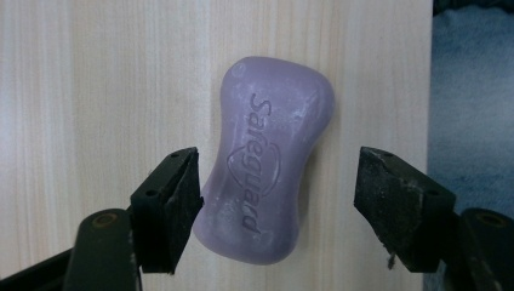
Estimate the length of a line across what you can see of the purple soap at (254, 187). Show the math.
Actual size ≈ 8.8 cm
Endpoints: (236, 260), (286, 62)
Size in the image = √((286 - 236)² + (260 - 62)²) = 204 px
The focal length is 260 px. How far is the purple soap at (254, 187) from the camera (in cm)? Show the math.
Depth = focal length · actual size / size in the image = 260 · 8.8 / 204 = 11.2 cm
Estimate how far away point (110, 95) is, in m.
0.147
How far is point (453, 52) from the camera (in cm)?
17.5
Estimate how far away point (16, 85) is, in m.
0.153
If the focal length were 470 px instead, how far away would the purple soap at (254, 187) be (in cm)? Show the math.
Depth = focal length · actual size / size in the image = 470 · 8.8 / 204 = 20.3 cm
